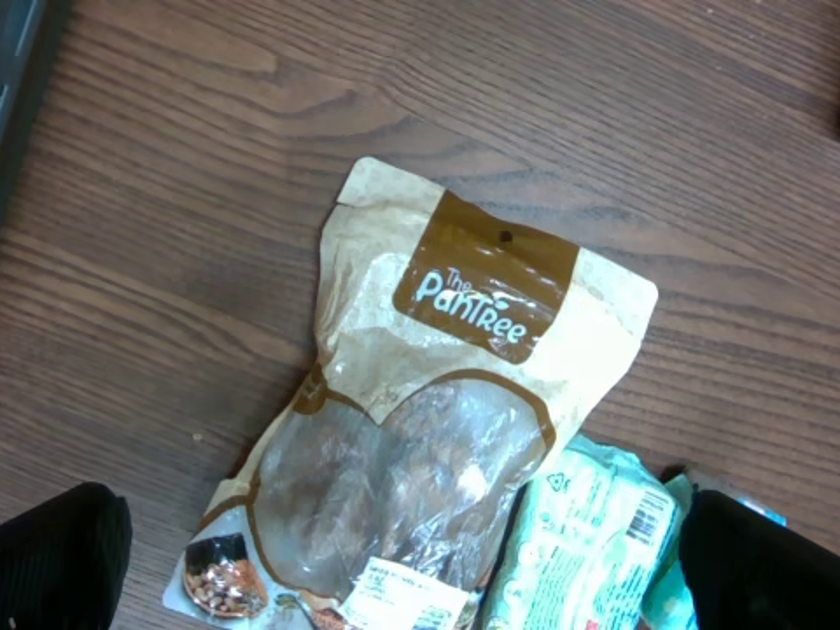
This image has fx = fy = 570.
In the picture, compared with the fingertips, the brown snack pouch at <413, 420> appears higher.
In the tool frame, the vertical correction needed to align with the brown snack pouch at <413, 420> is 75 millimeters down.
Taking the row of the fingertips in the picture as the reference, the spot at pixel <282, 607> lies below it.
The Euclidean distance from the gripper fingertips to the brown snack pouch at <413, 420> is 149 millimeters.
